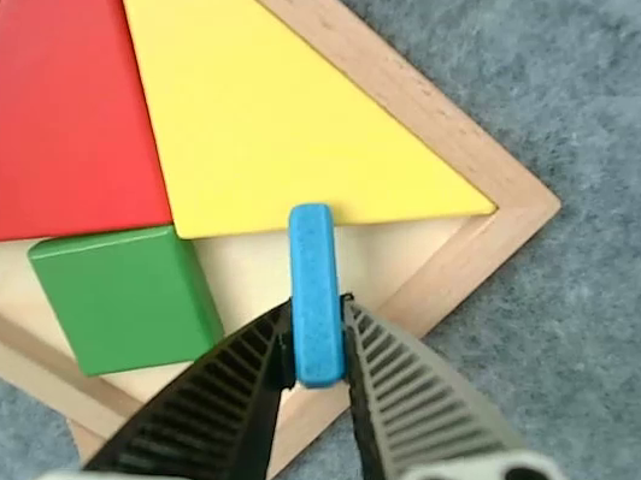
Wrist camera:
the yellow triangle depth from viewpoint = 4.2 inches
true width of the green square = 1.4 inches
